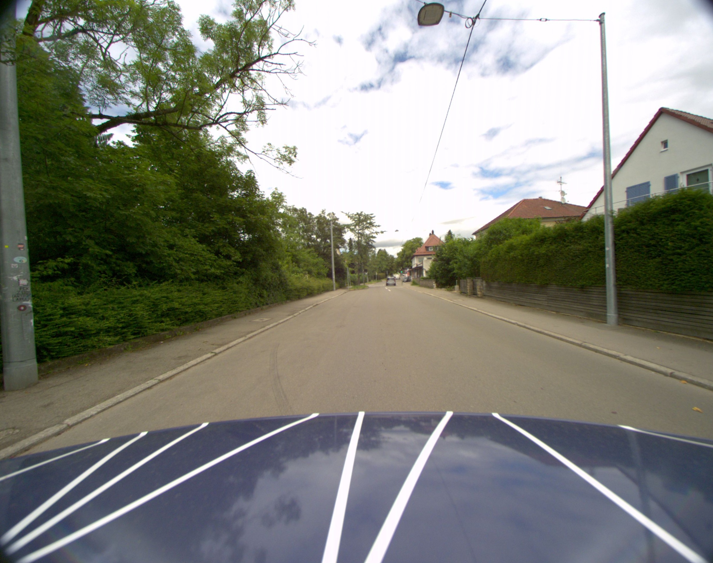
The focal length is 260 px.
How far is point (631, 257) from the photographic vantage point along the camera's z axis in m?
6.22

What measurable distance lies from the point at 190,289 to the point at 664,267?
12301mm

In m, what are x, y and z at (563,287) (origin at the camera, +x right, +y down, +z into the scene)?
(7.01, 0.22, 8.64)

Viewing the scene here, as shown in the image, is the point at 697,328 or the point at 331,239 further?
the point at 331,239

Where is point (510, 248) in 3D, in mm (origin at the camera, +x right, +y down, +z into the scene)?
(7286, -1545, 12115)

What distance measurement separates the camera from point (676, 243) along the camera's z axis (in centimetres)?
529

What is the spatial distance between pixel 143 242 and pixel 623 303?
12270 mm

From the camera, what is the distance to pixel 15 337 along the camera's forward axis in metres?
3.93

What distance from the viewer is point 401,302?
15.3 m

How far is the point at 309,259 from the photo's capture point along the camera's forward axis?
25.8 m

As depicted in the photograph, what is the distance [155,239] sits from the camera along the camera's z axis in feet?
22.5

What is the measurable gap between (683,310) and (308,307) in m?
13.4

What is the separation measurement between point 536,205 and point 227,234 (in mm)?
33581

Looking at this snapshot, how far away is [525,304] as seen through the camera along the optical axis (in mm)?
11165

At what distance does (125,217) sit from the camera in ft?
19.6

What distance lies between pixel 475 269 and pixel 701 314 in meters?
13.1

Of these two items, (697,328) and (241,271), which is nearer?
(697,328)

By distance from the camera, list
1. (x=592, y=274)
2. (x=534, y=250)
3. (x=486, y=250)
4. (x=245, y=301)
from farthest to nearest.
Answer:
(x=486, y=250) → (x=245, y=301) → (x=534, y=250) → (x=592, y=274)

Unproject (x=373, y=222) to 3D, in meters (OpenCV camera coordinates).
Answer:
(2.56, -8.96, 39.30)

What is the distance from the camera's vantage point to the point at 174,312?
23.4 ft

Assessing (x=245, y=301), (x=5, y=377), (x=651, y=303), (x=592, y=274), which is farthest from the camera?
(x=245, y=301)

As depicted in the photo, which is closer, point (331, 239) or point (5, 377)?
point (5, 377)

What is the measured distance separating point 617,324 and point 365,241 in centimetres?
3506
